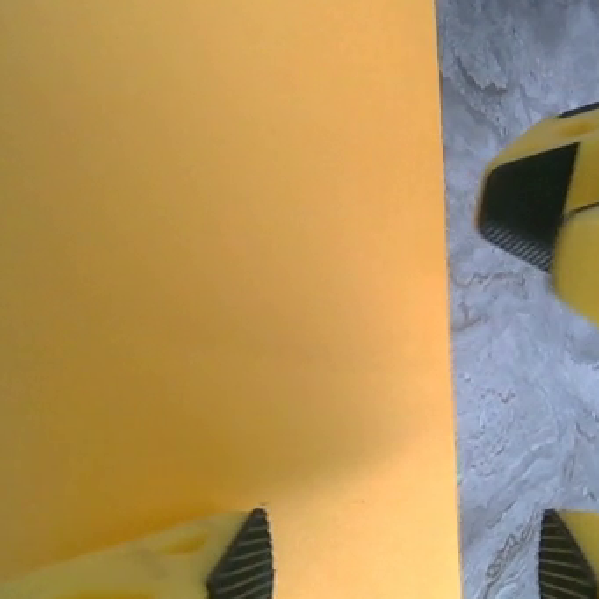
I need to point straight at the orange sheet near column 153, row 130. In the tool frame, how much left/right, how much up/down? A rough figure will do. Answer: 4 centimeters left and 5 centimeters up.
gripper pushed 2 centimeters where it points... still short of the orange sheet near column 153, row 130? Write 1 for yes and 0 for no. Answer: 1
